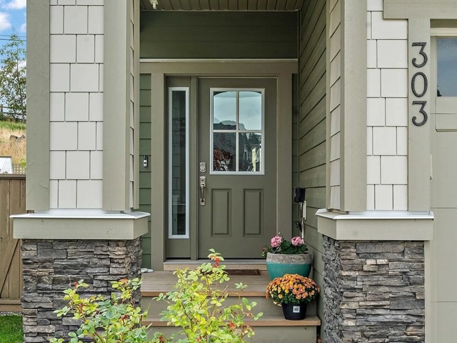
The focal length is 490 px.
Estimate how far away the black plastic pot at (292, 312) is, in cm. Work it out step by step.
Endpoints: (282, 311), (306, 311)
True size: about 18.3 cm
Size in pixels = 306 - 282 = 24 px
Depth = focal length * true size / size in pixels = 490 * 18.3 / 24 = 373.6 cm
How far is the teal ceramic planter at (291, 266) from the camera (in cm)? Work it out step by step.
Endpoints: (266, 263), (312, 263)
True size: about 37.6 cm
Size in pixels = 312 - 266 = 46 px
Depth = focal length * true size / size in pixels = 490 * 37.6 / 46 = 400.5 cm
